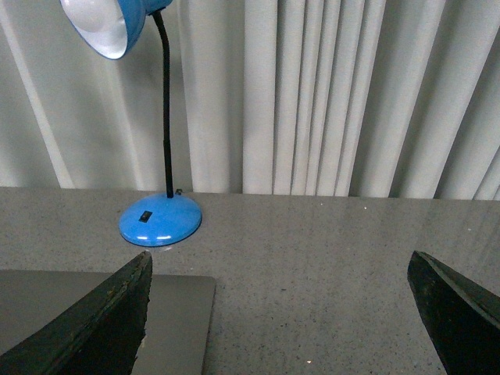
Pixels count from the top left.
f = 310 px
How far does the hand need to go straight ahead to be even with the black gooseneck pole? 40.0 cm in the pointing direction.
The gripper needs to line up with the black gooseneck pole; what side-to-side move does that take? 13.4 cm to the left or so.
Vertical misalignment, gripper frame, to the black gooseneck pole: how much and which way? About 6.7 cm up.
